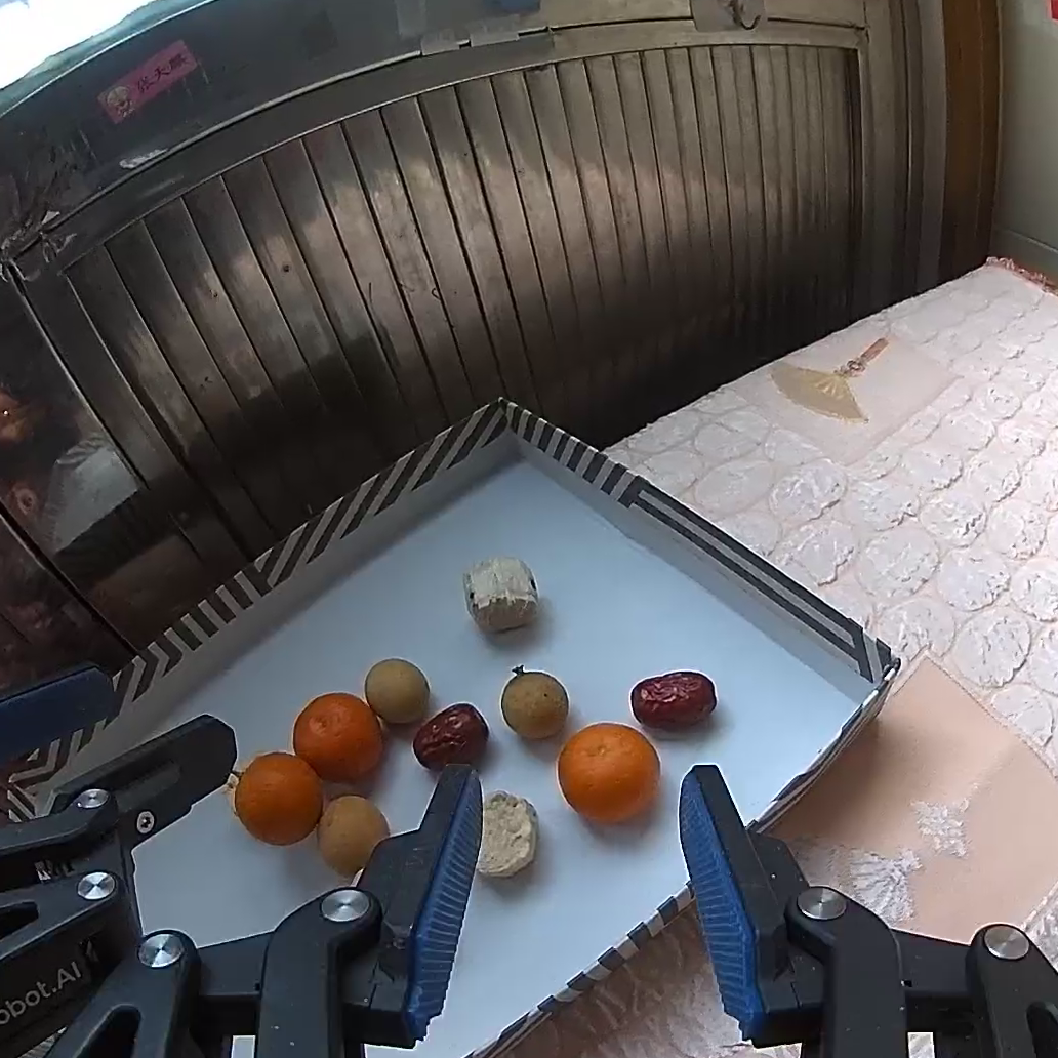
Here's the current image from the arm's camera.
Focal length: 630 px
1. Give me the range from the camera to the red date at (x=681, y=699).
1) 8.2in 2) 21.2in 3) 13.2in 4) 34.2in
1
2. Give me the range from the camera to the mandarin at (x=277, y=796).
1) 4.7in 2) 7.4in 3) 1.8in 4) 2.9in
2
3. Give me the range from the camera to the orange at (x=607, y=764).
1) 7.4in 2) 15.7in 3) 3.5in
1
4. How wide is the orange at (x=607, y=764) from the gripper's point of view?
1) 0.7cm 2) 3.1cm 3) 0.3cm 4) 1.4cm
2
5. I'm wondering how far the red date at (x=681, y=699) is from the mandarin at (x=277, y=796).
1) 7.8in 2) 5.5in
2
